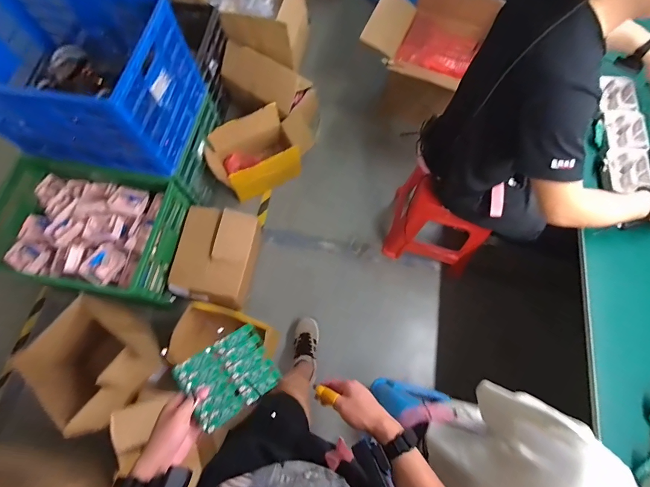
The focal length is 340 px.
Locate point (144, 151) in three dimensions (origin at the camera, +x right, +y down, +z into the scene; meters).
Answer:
(-0.616, -0.314, 1.174)

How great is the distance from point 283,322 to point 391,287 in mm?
537

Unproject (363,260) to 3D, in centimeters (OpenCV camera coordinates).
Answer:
(18.3, 7.8, 161.5)

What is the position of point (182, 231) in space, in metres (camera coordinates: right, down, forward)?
(-0.594, -0.049, 1.433)

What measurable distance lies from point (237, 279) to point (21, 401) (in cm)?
97.8

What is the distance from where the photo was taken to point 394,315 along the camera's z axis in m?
1.58

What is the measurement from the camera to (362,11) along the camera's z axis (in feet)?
7.10

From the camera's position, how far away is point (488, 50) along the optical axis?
839mm

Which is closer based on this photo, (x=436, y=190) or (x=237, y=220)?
(x=436, y=190)

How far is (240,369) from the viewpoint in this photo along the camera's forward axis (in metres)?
0.60

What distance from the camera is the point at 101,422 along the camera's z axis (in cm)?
110.5

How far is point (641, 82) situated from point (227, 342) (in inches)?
51.45

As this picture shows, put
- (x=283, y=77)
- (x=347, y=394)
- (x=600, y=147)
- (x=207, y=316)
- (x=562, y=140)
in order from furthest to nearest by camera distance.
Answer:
(x=283, y=77) > (x=207, y=316) > (x=600, y=147) > (x=562, y=140) > (x=347, y=394)

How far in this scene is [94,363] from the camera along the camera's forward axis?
1375mm

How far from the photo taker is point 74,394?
133.4 cm

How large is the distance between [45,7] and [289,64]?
941 mm

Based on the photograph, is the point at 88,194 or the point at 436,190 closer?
the point at 436,190

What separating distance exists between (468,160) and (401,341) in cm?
94.0

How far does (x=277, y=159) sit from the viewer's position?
1.52 metres

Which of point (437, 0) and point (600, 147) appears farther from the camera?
point (437, 0)

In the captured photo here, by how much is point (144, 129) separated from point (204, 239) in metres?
0.47

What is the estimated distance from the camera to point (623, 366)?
2.670 ft

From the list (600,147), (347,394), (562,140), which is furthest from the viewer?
(600,147)
